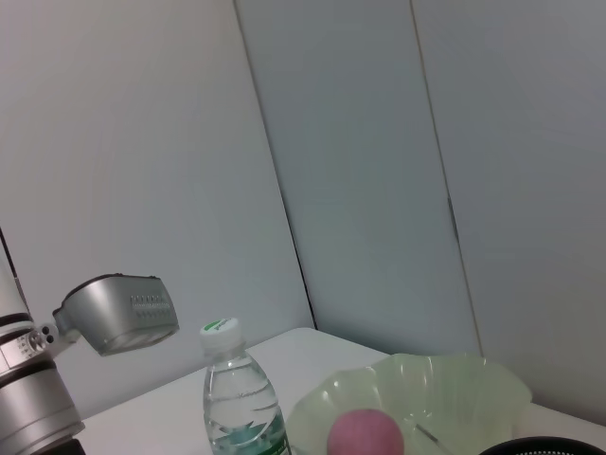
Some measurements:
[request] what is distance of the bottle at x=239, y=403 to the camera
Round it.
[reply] 44 centimetres.
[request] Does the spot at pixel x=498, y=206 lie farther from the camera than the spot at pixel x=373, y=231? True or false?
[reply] False.
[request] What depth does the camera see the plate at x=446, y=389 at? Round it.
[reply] 58 centimetres.
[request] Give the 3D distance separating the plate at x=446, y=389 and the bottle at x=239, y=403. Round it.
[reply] 24 centimetres.
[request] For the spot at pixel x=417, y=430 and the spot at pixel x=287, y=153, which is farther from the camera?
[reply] The spot at pixel x=287, y=153.
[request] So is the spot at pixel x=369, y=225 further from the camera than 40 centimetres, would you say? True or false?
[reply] True.
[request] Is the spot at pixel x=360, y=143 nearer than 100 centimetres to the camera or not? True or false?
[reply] True.
